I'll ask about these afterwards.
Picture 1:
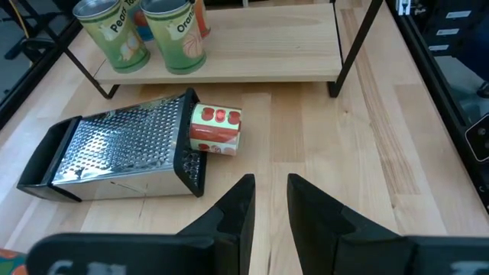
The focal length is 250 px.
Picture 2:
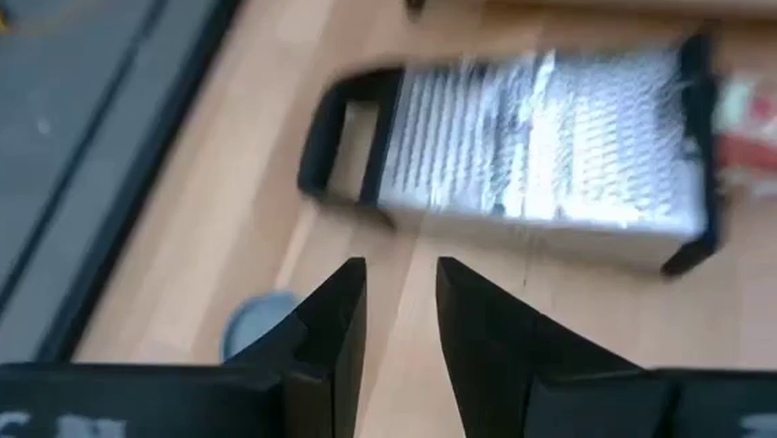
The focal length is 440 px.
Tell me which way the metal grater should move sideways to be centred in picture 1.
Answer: right
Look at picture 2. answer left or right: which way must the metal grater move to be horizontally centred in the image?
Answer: left
